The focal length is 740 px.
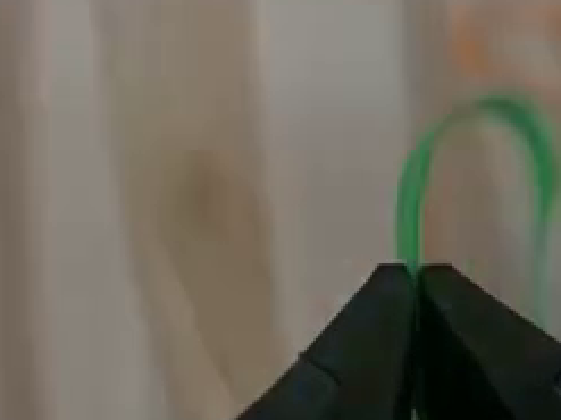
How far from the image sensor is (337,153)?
0.220 metres

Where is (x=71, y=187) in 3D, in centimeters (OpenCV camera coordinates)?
(-5.9, -0.7, 21.7)

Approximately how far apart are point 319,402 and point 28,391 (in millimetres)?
178

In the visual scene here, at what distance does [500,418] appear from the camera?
0.066 metres

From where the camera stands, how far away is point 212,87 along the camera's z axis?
0.708 ft

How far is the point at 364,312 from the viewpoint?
0.287ft

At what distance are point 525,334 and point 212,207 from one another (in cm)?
14.9

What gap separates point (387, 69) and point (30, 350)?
0.435 ft

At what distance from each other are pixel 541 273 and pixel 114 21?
0.150 metres

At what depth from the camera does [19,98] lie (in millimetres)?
214

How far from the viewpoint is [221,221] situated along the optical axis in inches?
8.68

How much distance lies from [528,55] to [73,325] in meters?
0.158

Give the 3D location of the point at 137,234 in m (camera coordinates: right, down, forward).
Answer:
(-0.041, 0.007, 0.220)

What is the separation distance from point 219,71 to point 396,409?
163mm

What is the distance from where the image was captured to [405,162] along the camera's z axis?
221 mm

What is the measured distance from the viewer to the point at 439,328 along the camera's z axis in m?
0.087

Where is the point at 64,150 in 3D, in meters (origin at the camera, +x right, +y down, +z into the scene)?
(-0.061, -0.017, 0.216)

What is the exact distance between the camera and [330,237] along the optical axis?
0.730 feet
